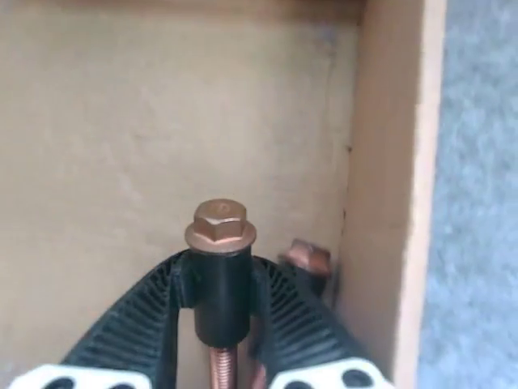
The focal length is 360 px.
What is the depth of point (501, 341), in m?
0.141
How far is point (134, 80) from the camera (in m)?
0.172
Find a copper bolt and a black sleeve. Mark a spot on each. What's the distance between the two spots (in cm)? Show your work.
Copper bolt: at (221, 227), depth ≈ 10.5 cm
Black sleeve: at (219, 305), depth ≈ 11.3 cm
Offset across the image ≈ 2.5 cm
Depth offset = 11.3 − 10.5 = 0.8 cm
Total distance = √(offset across the image² + depth offset²) = √(2.5² + 0.8²) = 2.6 cm
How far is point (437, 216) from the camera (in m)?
0.148
